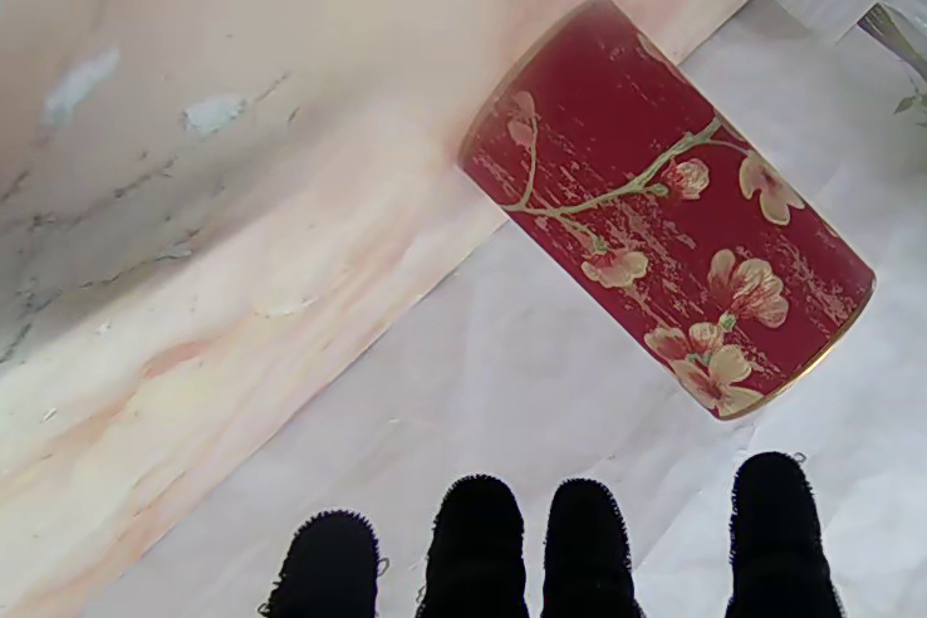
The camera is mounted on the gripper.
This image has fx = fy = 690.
(1) Would the red flowered tea tin seen at column 604, row 151 make it through a 50 millimeters-wide passage? (yes/no)
Solution: No.
(2) From the image, estimate how long the red flowered tea tin seen at column 604, row 151 really is.
Solution: It's about 172 millimeters long.
(3) i need the depth for the red flowered tea tin seen at column 604, row 151
Solution: It's about 279 millimeters away.
